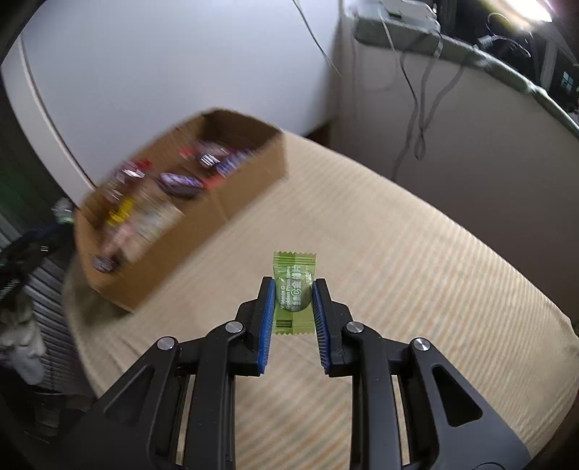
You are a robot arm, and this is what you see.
Which is nearer in depth, the green candy sachet at (294, 289) or the cardboard box at (250, 188)? Answer: The green candy sachet.
From where this photo was taken, how far away is point (217, 127)? Answer: 0.348 m.
From the camera, how far is point (256, 232)? Answer: 0.245 m.
the camera and point (279, 228) less than 0.1 m apart? Answer: No.
Which of point (109, 159) and point (237, 60) is at the greater distance from the camera? Answer: Point (237, 60).
At what distance from the camera does point (107, 244) appear? Answer: 0.201 m.
Is point (288, 232) more distant from the camera than 0.2 m? Answer: Yes.
